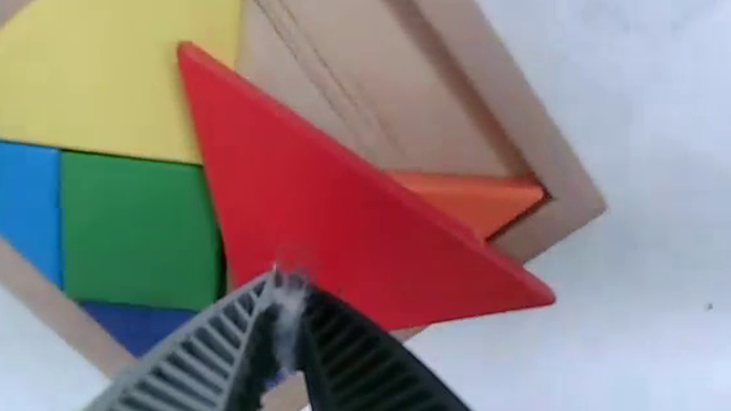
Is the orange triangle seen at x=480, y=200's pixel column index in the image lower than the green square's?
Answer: no
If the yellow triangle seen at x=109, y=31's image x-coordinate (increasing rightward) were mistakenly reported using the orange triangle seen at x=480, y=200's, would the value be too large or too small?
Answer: too large
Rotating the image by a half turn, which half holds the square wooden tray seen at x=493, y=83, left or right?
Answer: left
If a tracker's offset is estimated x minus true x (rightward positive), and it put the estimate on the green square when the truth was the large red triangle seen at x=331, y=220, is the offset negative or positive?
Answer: negative
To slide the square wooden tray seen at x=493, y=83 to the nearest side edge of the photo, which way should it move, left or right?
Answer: right
